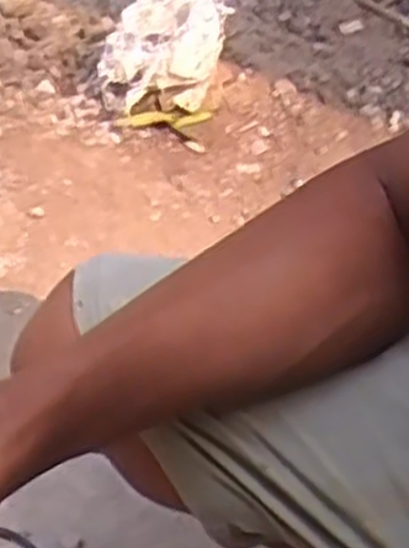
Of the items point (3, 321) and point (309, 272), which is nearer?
point (309, 272)

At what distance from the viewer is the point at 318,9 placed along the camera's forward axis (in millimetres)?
1388

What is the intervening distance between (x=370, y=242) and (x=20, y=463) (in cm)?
20.6

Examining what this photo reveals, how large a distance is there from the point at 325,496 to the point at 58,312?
0.17 m

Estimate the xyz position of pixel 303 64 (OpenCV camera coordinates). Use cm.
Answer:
(13.5, -28.6, 128.4)

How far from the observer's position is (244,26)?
134.4cm

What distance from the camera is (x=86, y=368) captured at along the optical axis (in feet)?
1.18

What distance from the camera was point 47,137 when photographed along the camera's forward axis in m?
1.12

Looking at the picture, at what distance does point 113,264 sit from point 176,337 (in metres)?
0.12

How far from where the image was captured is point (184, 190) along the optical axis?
107.1 centimetres

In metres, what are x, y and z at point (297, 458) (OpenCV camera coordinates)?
(0.047, 0.093, 0.463)

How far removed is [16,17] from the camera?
126.3 cm

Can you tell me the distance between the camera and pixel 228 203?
3.523 feet

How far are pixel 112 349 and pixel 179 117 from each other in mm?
804

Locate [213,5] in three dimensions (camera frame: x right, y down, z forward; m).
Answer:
(0.010, -0.331, 1.154)

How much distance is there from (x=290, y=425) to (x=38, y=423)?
162mm

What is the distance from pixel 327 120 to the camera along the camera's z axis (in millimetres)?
1204

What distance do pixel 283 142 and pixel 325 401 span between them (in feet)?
2.37

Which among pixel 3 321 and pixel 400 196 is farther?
pixel 3 321

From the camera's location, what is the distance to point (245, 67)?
1.25 m
